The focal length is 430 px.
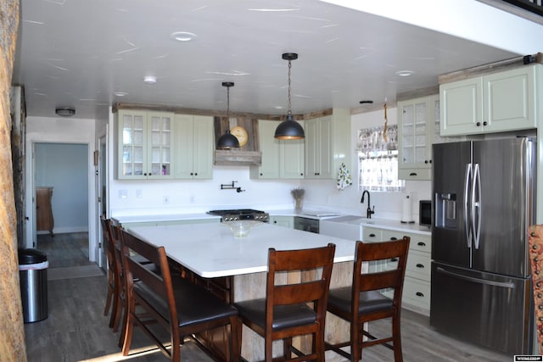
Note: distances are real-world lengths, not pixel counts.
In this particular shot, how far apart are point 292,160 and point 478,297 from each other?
3555 millimetres

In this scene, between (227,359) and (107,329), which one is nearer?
(227,359)

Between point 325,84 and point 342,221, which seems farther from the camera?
point 342,221

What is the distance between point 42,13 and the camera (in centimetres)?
246

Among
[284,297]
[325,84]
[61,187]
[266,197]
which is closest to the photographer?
[284,297]

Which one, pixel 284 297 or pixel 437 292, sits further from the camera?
pixel 437 292

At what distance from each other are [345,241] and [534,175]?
4.95 feet

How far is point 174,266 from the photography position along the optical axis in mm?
3930

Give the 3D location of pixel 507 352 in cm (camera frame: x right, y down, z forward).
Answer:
(180, 131, 329)

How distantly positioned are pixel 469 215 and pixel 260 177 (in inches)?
136

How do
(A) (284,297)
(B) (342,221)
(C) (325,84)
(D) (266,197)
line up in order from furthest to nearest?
(D) (266,197), (B) (342,221), (C) (325,84), (A) (284,297)

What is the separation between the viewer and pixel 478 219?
346 cm

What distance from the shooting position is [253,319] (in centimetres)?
241

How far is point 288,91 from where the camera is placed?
4.33 meters

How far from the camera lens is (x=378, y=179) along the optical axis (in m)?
5.57

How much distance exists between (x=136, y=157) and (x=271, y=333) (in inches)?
152

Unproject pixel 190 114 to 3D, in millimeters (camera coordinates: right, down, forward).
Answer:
(-1102, -912, 5859)

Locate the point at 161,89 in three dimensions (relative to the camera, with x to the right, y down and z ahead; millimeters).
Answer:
(-1164, -971, 4562)

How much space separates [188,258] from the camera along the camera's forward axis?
2678 mm

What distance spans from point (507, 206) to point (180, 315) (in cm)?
255

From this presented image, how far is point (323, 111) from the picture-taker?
5992 mm

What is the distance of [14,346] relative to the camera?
1.40 metres

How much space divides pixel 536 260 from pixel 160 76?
3.32 metres
